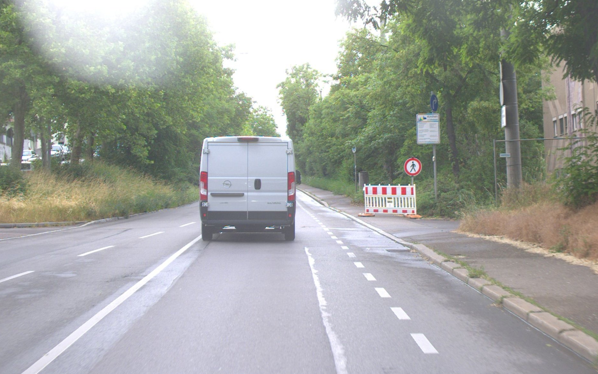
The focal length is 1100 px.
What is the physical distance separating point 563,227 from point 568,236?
0.28 meters

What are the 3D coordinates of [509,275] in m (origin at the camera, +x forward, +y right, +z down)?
(14.44, 2.76, 1.16)

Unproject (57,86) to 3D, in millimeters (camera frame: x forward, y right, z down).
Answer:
(36424, -7987, -3306)

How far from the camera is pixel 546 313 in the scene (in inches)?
427

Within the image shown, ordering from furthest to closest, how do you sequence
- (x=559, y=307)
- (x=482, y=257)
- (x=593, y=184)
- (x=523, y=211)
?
(x=523, y=211) → (x=593, y=184) → (x=482, y=257) → (x=559, y=307)

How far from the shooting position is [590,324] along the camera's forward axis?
395 inches

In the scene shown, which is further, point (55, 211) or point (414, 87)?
point (414, 87)

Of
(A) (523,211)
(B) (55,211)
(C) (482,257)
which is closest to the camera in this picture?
(C) (482,257)

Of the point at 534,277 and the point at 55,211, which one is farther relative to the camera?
the point at 55,211

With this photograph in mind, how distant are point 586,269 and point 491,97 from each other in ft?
70.7

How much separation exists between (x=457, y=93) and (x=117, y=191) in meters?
12.6

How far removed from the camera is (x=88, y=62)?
37526 mm

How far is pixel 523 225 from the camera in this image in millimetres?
20754

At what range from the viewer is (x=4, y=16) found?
3934 cm

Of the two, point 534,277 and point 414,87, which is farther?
point 414,87

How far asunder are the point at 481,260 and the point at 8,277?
23.2 feet

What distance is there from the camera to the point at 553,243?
60.2ft

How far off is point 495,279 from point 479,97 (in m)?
24.9

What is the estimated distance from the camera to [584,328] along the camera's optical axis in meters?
9.86

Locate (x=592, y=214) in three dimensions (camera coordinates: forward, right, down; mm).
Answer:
(18826, 5020, 462)

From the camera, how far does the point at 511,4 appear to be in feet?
73.5

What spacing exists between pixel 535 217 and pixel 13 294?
1036 centimetres

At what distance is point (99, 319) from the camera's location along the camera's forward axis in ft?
36.3
